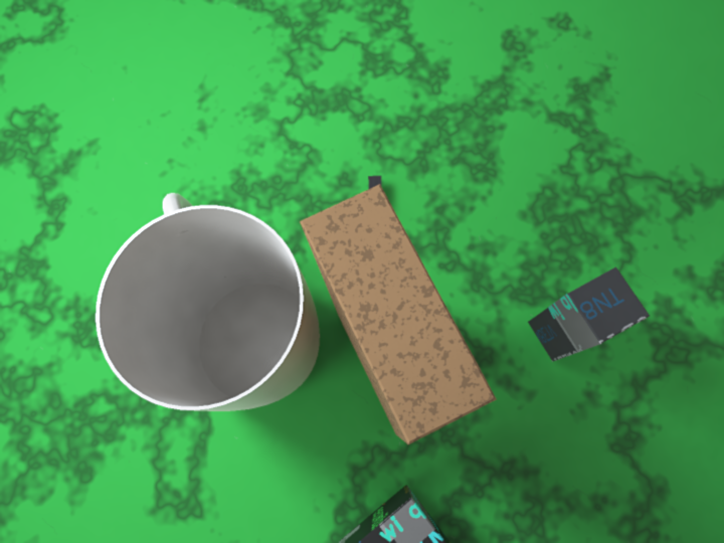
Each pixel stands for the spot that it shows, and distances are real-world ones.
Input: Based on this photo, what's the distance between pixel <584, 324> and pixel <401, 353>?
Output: 151 mm
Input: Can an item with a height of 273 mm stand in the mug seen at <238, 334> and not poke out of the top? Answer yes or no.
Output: No
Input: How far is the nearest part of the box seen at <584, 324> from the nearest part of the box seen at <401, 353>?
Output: 82 mm
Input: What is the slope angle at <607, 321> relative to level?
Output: 0 deg
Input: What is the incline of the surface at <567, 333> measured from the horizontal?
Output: 90 deg
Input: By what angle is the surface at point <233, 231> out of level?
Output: 89 deg
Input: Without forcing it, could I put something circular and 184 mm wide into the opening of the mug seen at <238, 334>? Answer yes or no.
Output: No
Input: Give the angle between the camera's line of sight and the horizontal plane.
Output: 75 deg
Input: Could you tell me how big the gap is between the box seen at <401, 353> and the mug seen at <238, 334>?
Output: 9 mm
